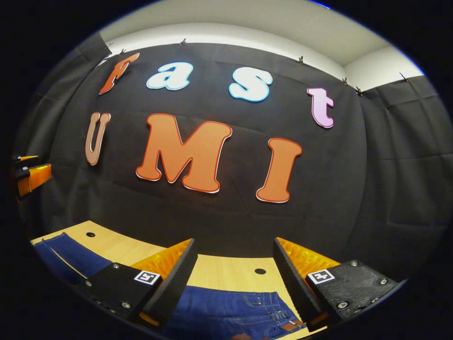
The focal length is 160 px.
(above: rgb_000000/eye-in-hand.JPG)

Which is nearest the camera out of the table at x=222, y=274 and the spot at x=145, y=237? table at x=222, y=274
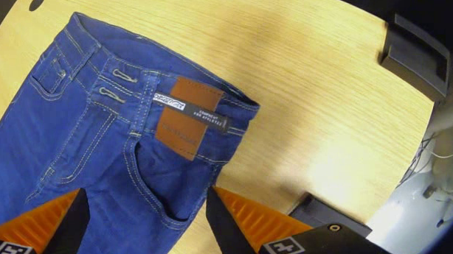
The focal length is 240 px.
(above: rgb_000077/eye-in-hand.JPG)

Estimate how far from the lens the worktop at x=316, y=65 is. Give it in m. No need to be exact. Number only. 0.21
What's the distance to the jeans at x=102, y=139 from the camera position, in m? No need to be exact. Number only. 0.21
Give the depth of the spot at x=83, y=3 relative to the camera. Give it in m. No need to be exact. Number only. 0.27
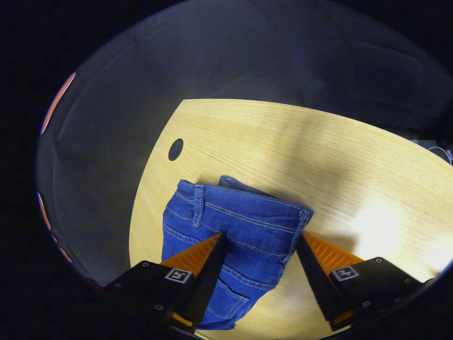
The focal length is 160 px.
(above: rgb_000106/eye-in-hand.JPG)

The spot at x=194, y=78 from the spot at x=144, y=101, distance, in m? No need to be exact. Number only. 0.17
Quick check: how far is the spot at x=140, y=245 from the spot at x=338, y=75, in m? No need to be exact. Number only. 0.97
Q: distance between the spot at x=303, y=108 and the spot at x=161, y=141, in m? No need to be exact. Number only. 0.39
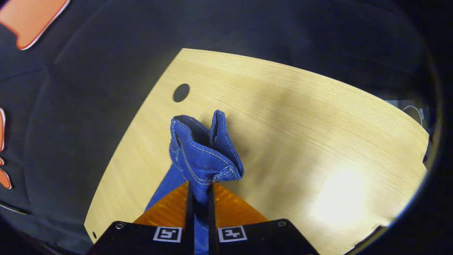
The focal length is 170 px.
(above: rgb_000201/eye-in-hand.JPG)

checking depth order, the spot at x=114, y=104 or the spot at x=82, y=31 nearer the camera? spot at x=82, y=31
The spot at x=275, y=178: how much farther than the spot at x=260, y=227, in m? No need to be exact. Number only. 0.16
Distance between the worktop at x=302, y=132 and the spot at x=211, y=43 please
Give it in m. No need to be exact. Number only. 0.46
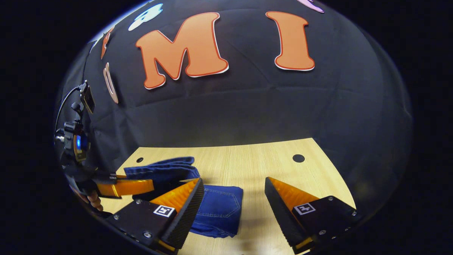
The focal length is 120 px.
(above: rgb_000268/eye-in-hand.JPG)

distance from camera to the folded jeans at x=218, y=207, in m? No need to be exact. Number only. 0.30
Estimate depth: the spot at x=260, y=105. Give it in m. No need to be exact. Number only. 0.46
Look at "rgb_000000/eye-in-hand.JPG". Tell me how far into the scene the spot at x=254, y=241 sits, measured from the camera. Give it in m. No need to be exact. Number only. 0.68
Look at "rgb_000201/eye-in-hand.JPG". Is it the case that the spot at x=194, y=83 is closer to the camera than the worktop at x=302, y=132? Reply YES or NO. NO
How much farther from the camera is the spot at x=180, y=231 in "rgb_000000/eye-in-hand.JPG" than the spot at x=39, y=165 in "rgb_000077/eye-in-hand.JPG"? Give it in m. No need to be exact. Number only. 0.40
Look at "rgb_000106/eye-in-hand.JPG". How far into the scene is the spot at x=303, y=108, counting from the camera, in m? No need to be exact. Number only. 0.18
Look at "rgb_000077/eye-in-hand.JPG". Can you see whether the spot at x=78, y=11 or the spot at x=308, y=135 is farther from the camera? spot at x=78, y=11
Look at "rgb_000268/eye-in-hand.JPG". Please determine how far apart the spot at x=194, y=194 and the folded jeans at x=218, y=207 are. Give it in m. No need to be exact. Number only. 0.28
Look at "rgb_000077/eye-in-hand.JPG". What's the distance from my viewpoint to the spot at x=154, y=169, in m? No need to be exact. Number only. 0.20
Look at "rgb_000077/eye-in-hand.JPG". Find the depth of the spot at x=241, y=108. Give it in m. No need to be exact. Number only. 0.17
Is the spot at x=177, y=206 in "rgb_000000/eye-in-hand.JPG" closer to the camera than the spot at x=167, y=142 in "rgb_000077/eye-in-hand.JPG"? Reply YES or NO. NO
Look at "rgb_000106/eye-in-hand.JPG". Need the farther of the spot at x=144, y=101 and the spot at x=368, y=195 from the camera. spot at x=144, y=101
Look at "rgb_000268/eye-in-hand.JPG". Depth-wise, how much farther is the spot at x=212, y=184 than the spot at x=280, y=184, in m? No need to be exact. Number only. 0.29
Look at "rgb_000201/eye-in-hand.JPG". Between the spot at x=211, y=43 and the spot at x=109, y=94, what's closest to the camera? spot at x=109, y=94
